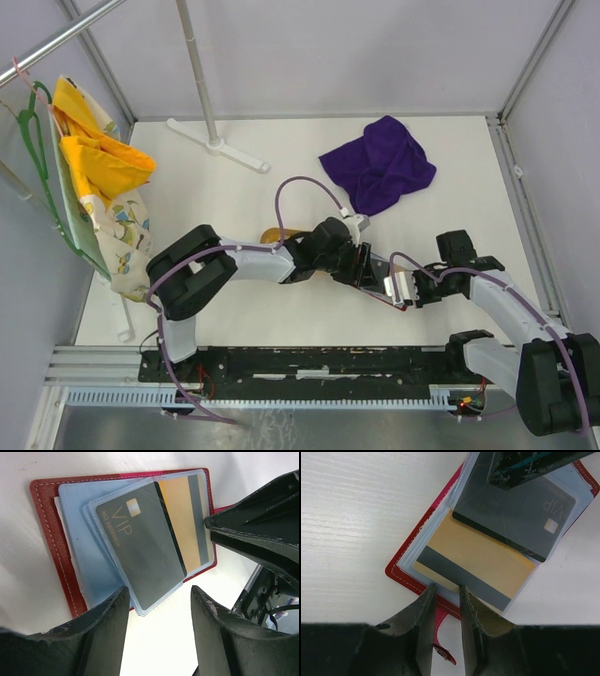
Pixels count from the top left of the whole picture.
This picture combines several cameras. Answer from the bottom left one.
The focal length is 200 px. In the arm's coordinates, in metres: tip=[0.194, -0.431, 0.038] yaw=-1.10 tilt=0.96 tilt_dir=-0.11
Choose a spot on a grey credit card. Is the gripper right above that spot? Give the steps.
Grey credit card: pixel (145, 551)
Going straight down, the gripper lands at: (147, 585)
Error right in the image ≈ 0.000 m
Error up in the image ≈ 0.027 m
Image right, in the arm's axes = (cos(yaw), sin(yaw)) = (cos(-1.10), sin(-1.10)) = (0.454, -0.891)
Image up, in the arm's axes = (-sin(yaw), cos(yaw)) = (0.891, 0.454)
Move = error right × image right + error up × image up = 0.000 × (0.454, -0.891) + 0.027 × (0.891, 0.454) = (0.024, 0.012) m
Target = tip + move = (0.194, -0.431) + (0.024, 0.012) = (0.218, -0.419) m
Length of the move = √(0.024² + 0.012²) = 0.027 m
Lined up (within 0.02 m)? 0.027 ≥ 0.02, so no
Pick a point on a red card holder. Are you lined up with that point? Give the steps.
Red card holder: pixel (49, 540)
Going straight down, the gripper lands at: (147, 585)
Error right in the image ≈ -0.065 m
Error up in the image ≈ 0.036 m
Image right, in the arm's axes = (cos(yaw), sin(yaw)) = (cos(-1.10), sin(-1.10)) = (0.454, -0.891)
Image up, in the arm's axes = (-sin(yaw), cos(yaw)) = (0.891, 0.454)
Move = error right × image right + error up × image up = -0.065 × (0.454, -0.891) + 0.036 × (0.891, 0.454) = (0.003, 0.074) m
Target = tip + move = (0.194, -0.431) + (0.003, 0.074) = (0.197, -0.357) m
Length of the move = √(0.003² + 0.074²) = 0.074 m
Lined up (within 0.02 m)? 0.074 ≥ 0.02, so no
